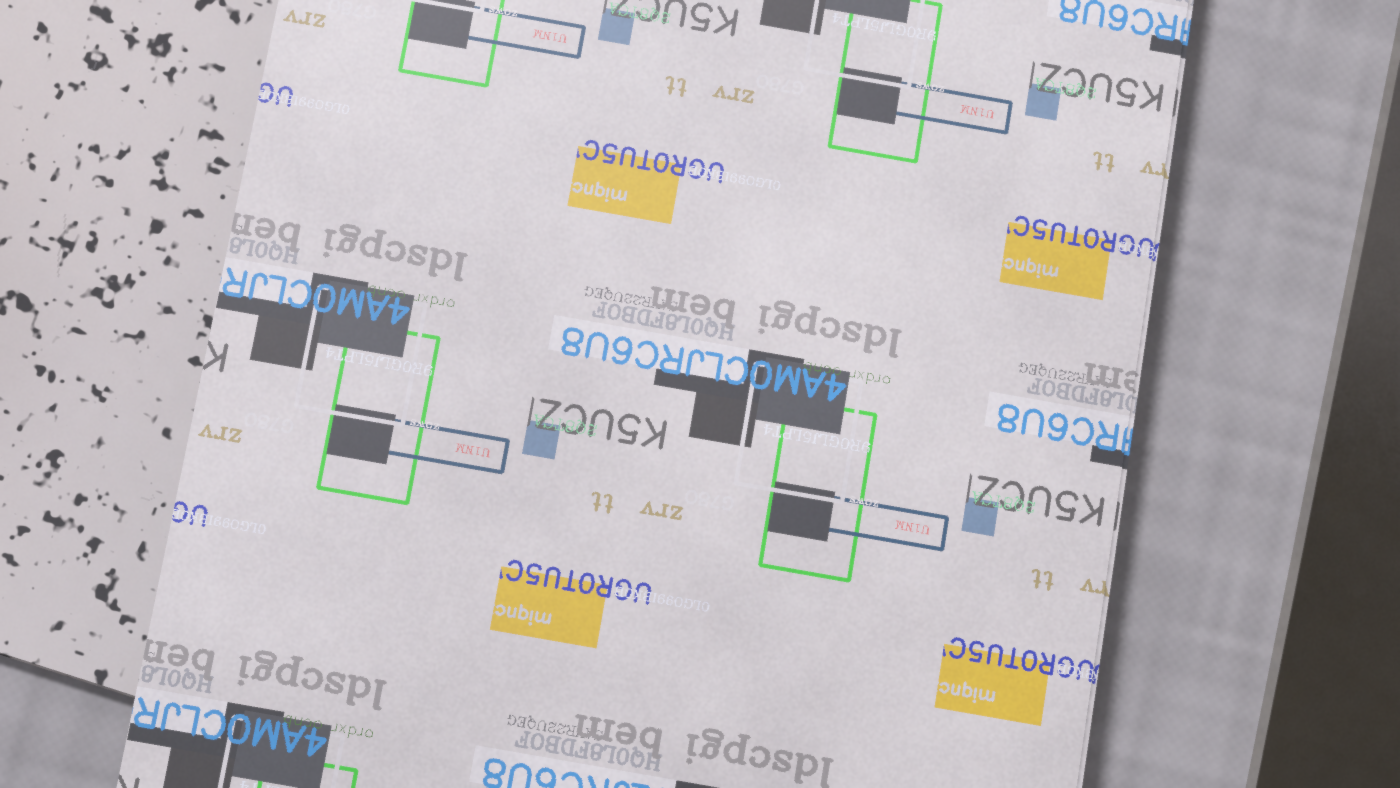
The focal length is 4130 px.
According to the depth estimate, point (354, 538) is 67.0 centimetres from the camera.
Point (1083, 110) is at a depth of 69.6 centimetres.
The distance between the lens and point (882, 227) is 68.9 centimetres.
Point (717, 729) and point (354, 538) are 6.7 centimetres apart.
